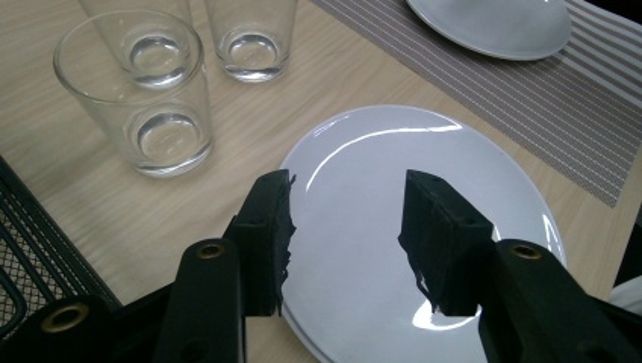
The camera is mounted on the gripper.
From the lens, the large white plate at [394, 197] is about twenty-five centimetres away.
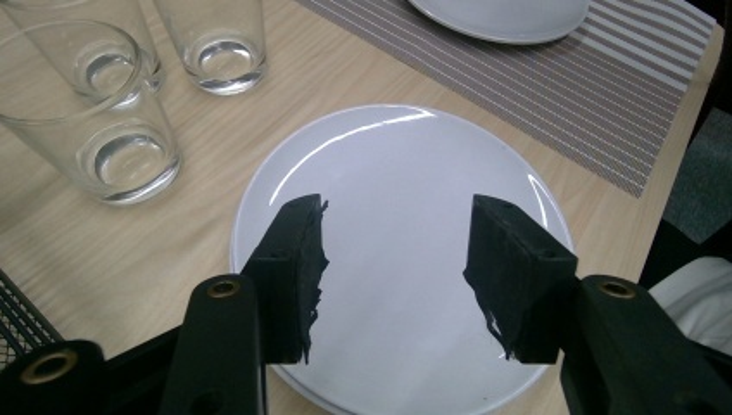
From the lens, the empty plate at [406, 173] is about twenty-seven centimetres away.
